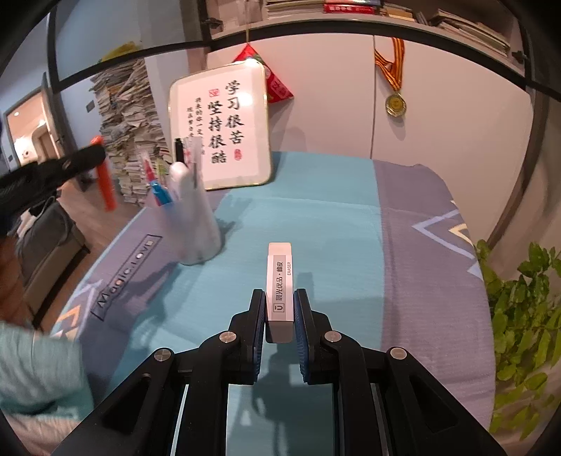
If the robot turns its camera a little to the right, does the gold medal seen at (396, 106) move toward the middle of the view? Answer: Yes.
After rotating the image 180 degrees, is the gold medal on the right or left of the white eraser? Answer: Left.
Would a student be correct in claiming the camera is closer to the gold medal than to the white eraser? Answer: No.
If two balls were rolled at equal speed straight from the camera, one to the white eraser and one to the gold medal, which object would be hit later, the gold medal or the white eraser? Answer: The gold medal.
